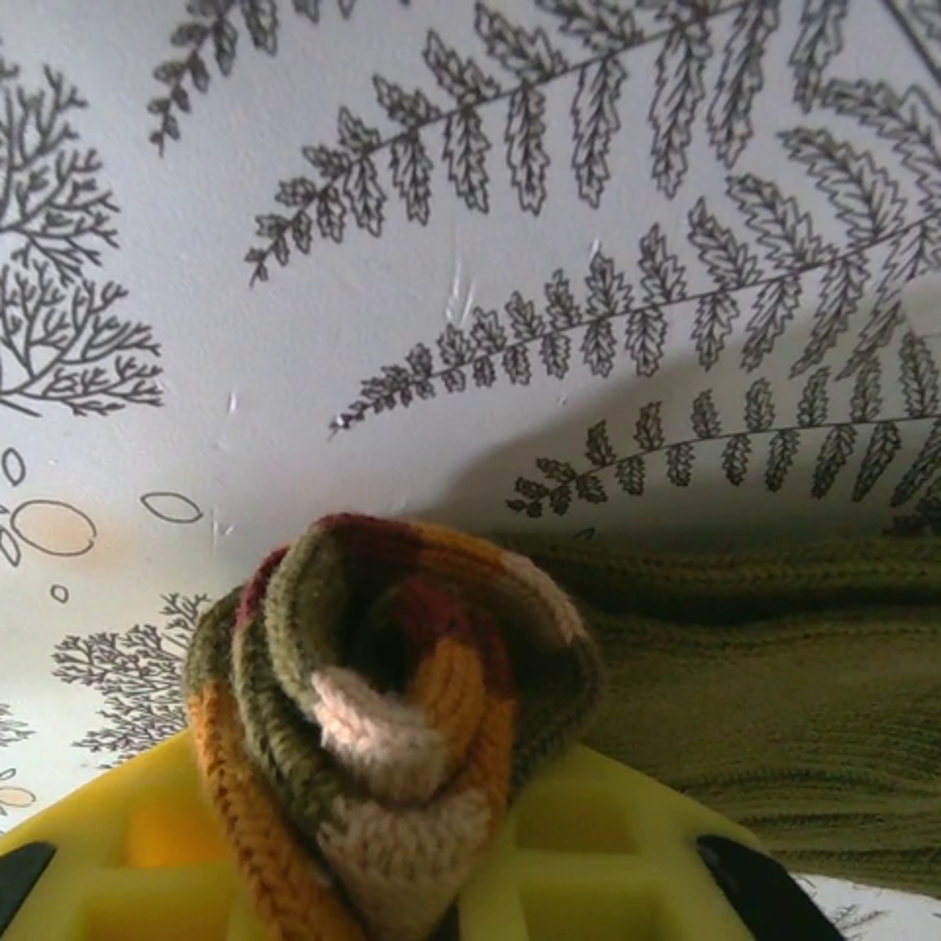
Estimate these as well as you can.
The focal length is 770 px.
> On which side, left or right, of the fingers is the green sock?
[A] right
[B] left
A
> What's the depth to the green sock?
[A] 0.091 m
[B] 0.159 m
A
